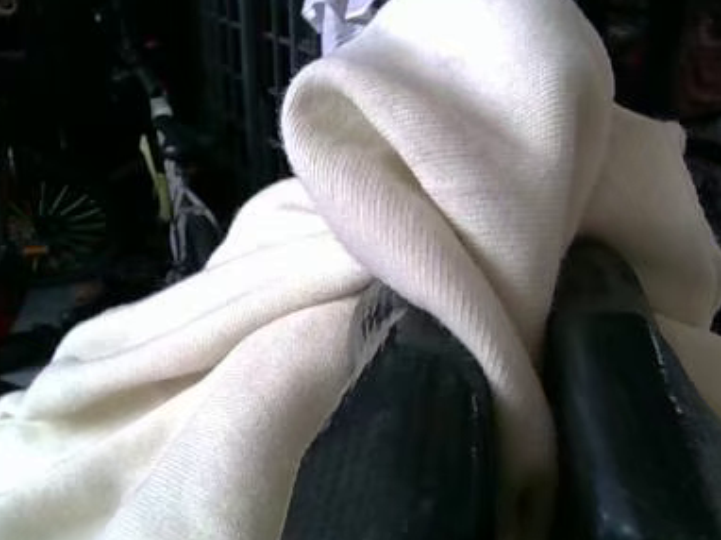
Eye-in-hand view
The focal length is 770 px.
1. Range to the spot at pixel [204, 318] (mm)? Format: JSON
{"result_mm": 116}
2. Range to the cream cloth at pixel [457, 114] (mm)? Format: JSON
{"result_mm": 75}
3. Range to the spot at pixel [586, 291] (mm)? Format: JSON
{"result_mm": 71}
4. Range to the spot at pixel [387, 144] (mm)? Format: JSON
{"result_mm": 76}
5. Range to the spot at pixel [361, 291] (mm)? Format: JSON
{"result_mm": 94}
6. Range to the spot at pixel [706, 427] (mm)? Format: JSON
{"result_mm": 59}
